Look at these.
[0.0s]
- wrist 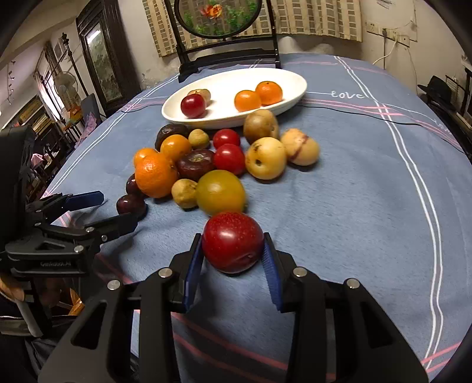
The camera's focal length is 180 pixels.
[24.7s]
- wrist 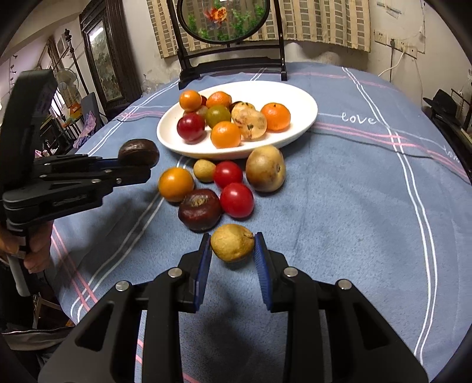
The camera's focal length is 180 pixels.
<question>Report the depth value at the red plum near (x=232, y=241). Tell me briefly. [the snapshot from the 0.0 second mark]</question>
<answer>Roughly 97mm.</answer>
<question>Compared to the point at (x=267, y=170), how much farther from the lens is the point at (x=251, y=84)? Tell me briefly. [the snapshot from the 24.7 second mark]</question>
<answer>Looks like 176mm.</answer>
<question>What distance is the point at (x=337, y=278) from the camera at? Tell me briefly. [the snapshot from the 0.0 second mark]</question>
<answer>Its depth is about 96mm.</answer>
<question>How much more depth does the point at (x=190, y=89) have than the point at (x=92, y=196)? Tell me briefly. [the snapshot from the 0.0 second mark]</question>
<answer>My estimate is 163mm.</answer>
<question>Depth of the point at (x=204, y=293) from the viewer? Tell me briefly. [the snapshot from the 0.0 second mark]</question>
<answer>Around 107mm.</answer>
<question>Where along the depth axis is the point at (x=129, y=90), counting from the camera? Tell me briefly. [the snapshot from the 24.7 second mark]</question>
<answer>About 1230mm.</answer>
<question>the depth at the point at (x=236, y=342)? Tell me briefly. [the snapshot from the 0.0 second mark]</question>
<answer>The camera is 79mm from the point at (x=236, y=342).</answer>
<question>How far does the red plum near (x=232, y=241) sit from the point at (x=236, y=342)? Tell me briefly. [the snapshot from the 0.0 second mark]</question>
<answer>Around 63mm.</answer>
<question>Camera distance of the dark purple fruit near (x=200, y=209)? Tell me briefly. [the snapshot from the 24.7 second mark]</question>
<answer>Somewhere near 155mm.</answer>
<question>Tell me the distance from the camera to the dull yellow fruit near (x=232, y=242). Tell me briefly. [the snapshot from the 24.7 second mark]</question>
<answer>It's about 107mm away.</answer>
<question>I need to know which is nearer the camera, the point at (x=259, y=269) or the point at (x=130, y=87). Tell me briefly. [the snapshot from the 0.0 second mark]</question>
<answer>The point at (x=259, y=269), by the look of it.</answer>
